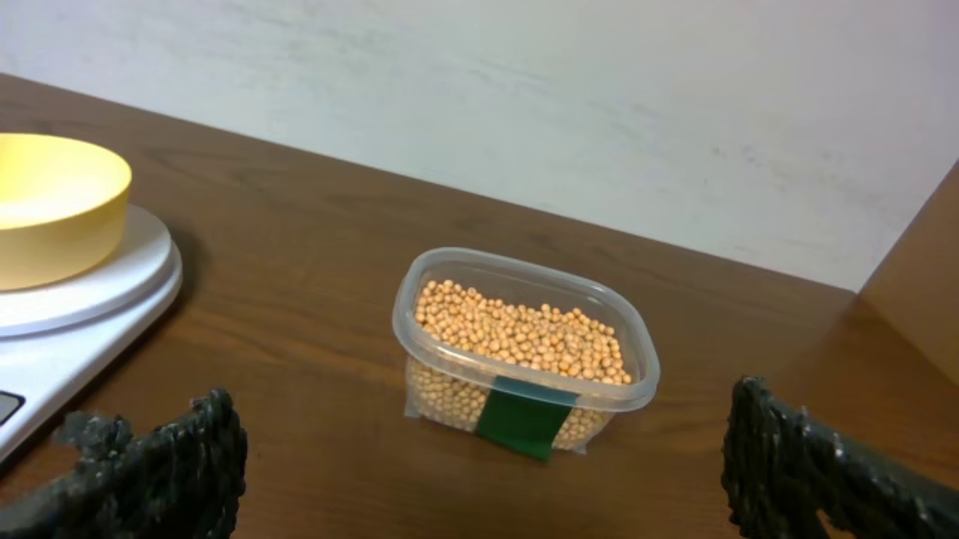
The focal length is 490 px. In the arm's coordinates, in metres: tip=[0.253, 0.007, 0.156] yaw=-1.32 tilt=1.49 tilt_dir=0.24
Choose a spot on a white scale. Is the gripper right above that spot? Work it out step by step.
White scale: pixel (71, 321)
Spot straight below the gripper: below the image
Offset right in the image ≈ -0.198 m
Offset up in the image ≈ 0.146 m
Image right, in the arm's axes = (cos(yaw), sin(yaw)) = (cos(-1.32), sin(-1.32)) = (0.248, -0.969)
Image up, in the arm's axes = (-sin(yaw), cos(yaw)) = (0.969, 0.248)
Move = offset right × image right + offset up × image up = -0.198 × (0.248, -0.969) + 0.146 × (0.969, 0.248) = (0.092, 0.228) m
Target = tip + move = (0.253, 0.007) + (0.092, 0.228) = (0.345, 0.235) m
Distance to move = √(0.092² + 0.228²) = 0.246 m
Lined up (within 0.02 m)? 0.246 ≥ 0.02, so no
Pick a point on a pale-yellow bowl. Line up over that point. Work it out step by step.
Pale-yellow bowl: pixel (65, 177)
Spot straight below the gripper: below the image
Offset right in the image ≈ -0.255 m
Offset up in the image ≈ 0.230 m
Image right, in the arm's axes = (cos(yaw), sin(yaw)) = (cos(-1.32), sin(-1.32)) = (0.248, -0.969)
Image up, in the arm's axes = (-sin(yaw), cos(yaw)) = (0.969, 0.248)
Move = offset right × image right + offset up × image up = -0.255 × (0.248, -0.969) + 0.230 × (0.969, 0.248) = (0.160, 0.304) m
Target = tip + move = (0.253, 0.007) + (0.160, 0.304) = (0.413, 0.311) m
Distance to move = √(0.160² + 0.304²) = 0.344 m
Already lined up (within 0.02 m)? 0.344 ≥ 0.02, so no
